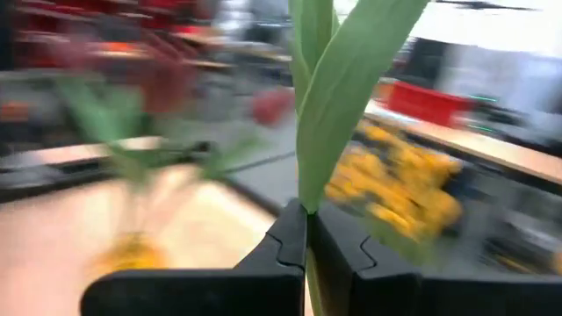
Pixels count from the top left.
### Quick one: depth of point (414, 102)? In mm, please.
roughly 2098 millimeters

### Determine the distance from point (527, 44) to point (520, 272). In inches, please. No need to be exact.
roughly 79 inches

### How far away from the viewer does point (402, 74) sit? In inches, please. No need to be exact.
roughly 121 inches

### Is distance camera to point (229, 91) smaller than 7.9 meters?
yes

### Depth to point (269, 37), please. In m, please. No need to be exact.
roughly 3.70 meters

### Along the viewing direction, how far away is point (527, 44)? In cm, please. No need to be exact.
roughly 256 centimeters

